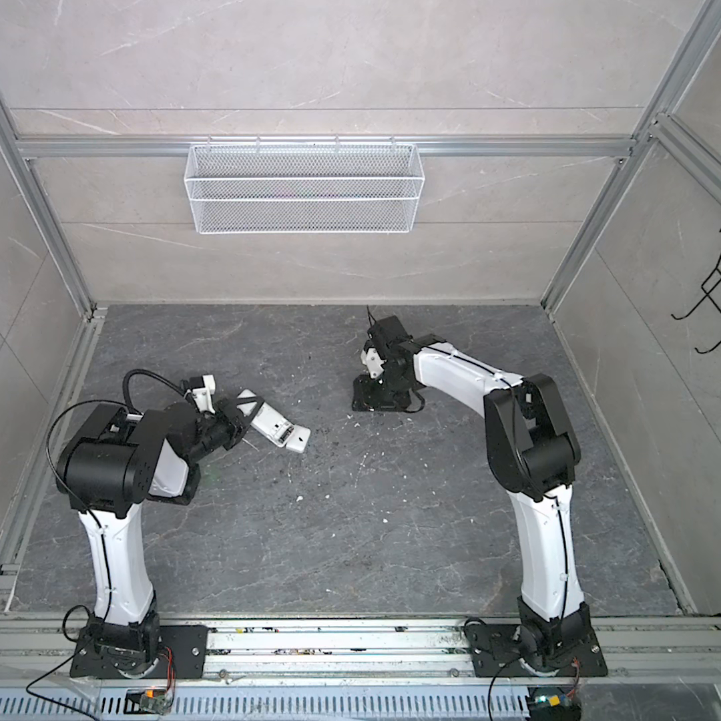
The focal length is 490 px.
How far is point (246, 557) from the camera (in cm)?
84.7
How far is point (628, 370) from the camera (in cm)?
100.7
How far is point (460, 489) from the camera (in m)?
0.93
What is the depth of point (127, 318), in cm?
120.9
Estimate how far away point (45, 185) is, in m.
1.00
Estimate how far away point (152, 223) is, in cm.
108.2
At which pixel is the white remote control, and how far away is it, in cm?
(270, 421), 94.1 cm
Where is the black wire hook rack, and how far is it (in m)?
(720, 289), 0.781 m
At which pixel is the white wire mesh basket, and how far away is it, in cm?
(258, 185), 97.7 cm
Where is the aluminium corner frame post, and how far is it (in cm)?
(709, 29), 78.0 cm
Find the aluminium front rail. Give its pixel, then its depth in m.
(341, 653), 0.764 m
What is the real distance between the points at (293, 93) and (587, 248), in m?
0.74
